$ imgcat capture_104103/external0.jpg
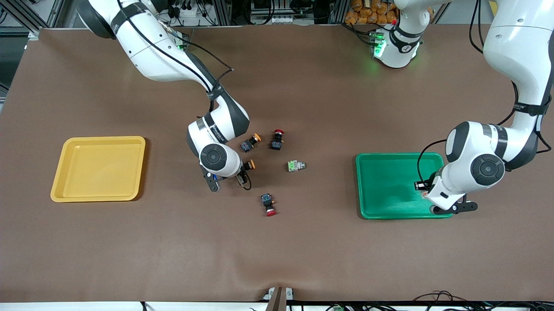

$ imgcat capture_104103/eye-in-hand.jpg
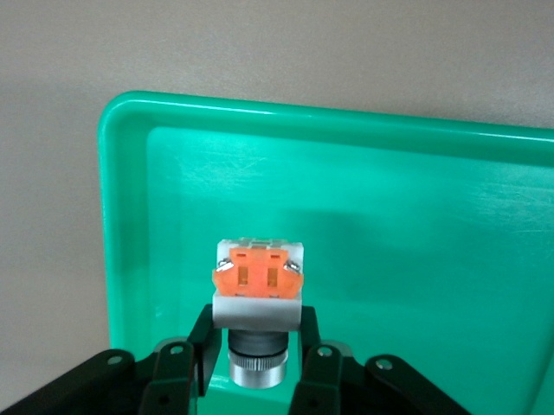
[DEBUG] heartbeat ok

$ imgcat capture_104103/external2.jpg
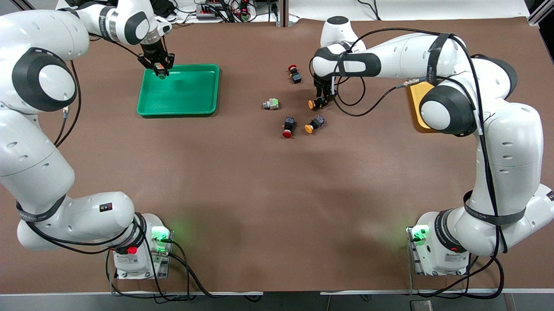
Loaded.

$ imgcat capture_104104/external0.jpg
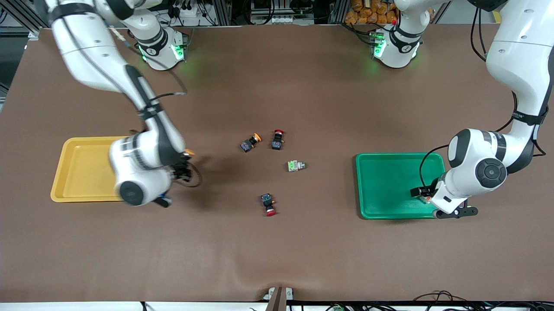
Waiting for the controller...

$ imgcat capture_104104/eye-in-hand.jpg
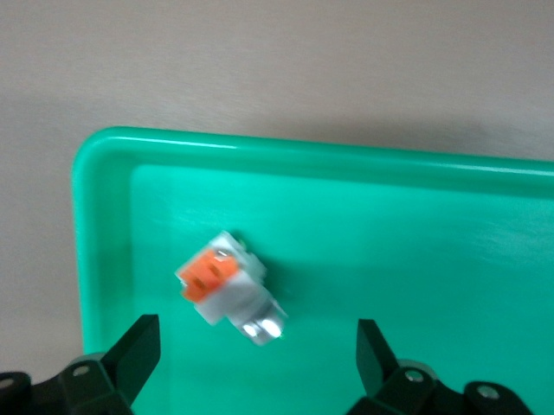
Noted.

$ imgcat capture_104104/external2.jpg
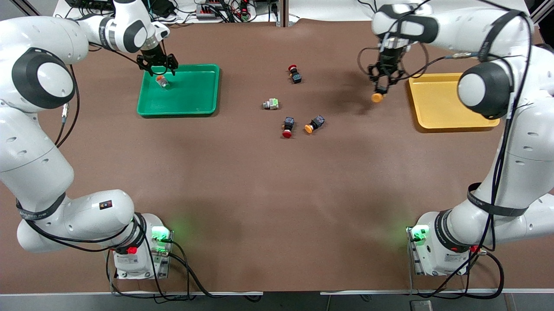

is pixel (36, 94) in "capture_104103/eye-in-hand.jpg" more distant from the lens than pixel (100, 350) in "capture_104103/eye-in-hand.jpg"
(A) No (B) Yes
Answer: A
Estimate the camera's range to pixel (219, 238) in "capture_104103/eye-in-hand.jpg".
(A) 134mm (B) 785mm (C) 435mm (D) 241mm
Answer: D
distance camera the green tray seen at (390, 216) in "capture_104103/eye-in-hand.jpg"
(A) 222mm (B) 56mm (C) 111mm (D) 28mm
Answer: A
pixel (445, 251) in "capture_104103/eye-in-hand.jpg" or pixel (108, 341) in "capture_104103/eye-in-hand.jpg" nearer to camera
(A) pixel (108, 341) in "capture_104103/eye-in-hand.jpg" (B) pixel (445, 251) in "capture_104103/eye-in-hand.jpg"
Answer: B
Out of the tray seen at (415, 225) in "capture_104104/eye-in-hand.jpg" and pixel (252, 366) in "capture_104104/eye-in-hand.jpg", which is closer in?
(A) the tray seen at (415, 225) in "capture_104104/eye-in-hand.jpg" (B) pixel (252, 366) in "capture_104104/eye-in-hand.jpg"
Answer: A
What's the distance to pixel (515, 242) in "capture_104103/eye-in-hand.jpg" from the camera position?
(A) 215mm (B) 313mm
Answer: A
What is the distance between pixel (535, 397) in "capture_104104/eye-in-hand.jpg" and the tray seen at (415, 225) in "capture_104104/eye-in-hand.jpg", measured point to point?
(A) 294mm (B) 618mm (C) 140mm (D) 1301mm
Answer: C
